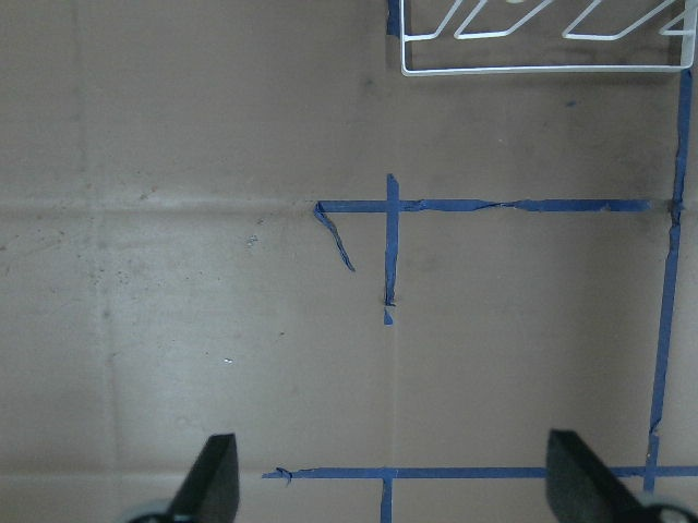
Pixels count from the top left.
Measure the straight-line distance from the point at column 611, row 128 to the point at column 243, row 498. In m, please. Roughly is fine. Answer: 0.45
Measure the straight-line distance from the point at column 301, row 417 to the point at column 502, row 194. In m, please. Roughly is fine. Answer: 0.26
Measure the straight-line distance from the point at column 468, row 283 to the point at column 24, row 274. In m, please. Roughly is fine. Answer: 0.38
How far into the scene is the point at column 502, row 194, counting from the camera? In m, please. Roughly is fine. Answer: 0.42
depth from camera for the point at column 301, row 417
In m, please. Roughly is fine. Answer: 0.45
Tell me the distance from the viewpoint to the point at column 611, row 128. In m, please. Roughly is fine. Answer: 0.41
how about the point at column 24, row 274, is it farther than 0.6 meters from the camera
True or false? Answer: false
